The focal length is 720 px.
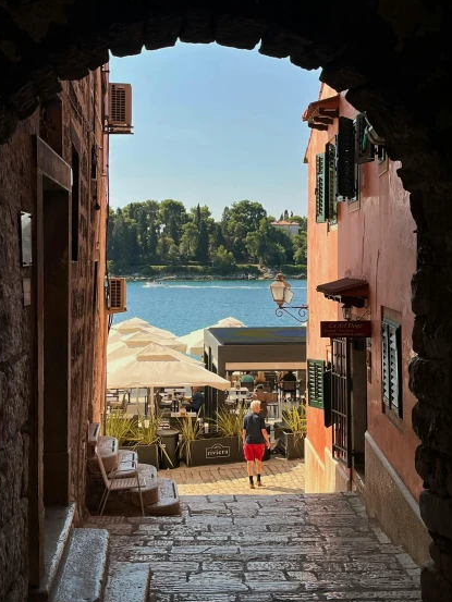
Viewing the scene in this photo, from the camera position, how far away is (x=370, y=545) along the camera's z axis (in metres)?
6.73

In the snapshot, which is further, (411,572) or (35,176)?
(411,572)

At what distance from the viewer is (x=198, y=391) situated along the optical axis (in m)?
19.2

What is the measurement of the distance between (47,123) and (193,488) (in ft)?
27.0

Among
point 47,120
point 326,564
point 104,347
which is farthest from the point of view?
point 104,347

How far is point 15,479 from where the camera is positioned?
11.7ft

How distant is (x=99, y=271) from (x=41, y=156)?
20.0 ft

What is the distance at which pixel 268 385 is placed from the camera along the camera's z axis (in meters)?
21.0

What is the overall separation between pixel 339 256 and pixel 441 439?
25.6 feet

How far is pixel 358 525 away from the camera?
759cm

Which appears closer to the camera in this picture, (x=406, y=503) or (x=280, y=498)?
(x=406, y=503)

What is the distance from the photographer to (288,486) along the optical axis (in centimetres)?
1277

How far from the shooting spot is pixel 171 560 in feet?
20.2

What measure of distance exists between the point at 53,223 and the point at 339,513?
15.7 ft

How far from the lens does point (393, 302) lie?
732 cm

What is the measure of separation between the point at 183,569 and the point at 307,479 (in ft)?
24.1

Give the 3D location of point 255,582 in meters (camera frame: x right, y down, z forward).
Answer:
(0.22, 2.15, 5.53)

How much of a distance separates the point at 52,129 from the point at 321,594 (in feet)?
12.7

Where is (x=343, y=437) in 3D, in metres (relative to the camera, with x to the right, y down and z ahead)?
(1.63, 1.88, 9.99)

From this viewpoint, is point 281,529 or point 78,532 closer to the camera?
point 78,532

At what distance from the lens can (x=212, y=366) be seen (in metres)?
19.7

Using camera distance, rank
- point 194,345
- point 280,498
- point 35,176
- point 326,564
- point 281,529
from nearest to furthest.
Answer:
point 35,176 < point 326,564 < point 281,529 < point 280,498 < point 194,345

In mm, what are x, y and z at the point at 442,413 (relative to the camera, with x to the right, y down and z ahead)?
(939, 486, 3117)
